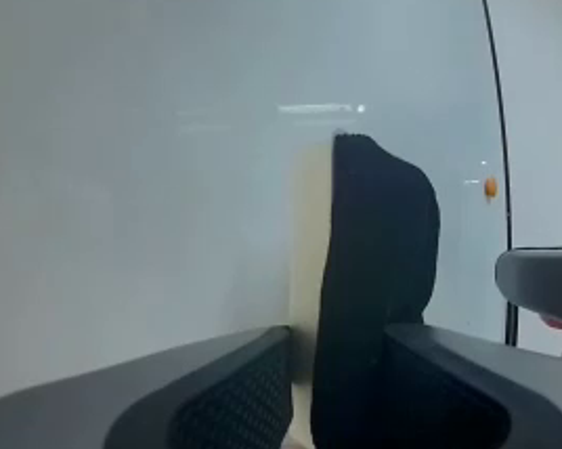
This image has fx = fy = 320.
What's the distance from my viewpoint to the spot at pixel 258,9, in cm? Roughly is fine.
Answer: I'd say 15 cm.
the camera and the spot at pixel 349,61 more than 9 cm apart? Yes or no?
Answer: Yes
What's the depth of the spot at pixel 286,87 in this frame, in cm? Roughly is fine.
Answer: It's about 16 cm away.
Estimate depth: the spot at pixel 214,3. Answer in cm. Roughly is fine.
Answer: Approximately 13 cm.
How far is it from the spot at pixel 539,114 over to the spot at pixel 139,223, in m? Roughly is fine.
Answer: It comes to 1.34 m.
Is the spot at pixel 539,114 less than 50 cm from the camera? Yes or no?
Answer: No
